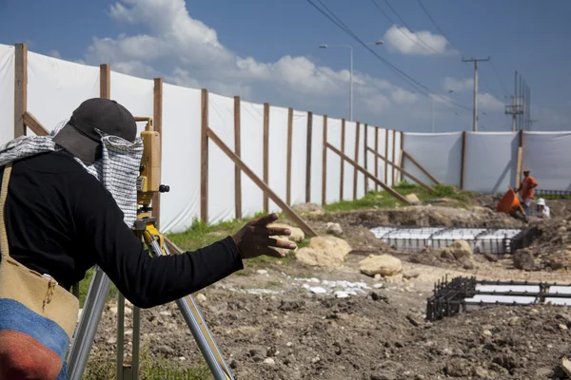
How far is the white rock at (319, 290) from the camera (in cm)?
789.8
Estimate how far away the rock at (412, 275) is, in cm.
924.2
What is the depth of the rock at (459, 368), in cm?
454.7
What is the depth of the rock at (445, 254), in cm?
1114.8
